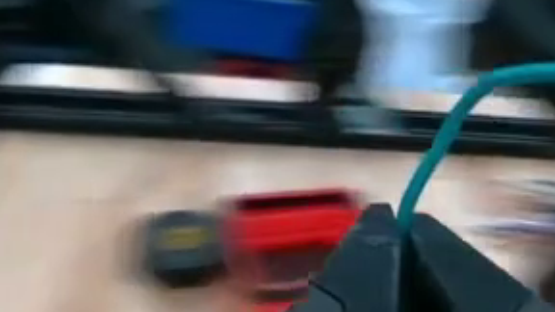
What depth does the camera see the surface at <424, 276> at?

0.082 m

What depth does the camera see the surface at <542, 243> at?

0.557 m

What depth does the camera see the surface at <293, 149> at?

0.680 m

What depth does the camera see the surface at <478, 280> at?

0.075 m

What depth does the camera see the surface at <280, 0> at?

2.021 m

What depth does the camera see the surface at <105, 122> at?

0.668 m

